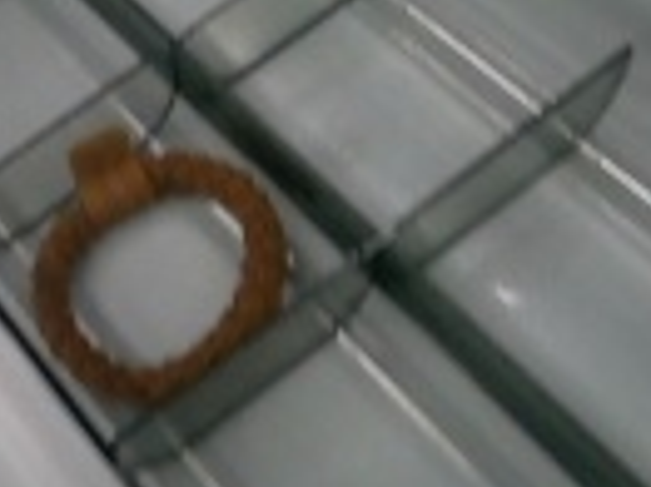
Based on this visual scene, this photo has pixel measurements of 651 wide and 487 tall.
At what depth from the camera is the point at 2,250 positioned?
21.8 centimetres

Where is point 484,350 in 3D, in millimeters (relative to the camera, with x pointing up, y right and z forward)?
(-19, 26, 200)

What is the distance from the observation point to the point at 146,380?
0.198m

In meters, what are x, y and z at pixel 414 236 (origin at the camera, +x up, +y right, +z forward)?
(0.001, 0.014, 0.200)

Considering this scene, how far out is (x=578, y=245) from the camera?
0.721ft

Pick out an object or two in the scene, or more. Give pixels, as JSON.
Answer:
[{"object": "bracelet", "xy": [161, 265]}]

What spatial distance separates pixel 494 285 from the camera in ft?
0.708

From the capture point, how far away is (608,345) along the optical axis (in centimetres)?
21.1

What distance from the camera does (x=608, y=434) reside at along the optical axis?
7.98 inches

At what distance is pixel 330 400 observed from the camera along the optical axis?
8.03 inches

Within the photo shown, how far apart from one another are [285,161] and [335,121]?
20 mm

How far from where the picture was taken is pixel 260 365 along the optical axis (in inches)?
7.69

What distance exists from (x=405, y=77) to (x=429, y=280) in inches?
1.98

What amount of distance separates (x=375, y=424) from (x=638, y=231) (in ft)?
0.204
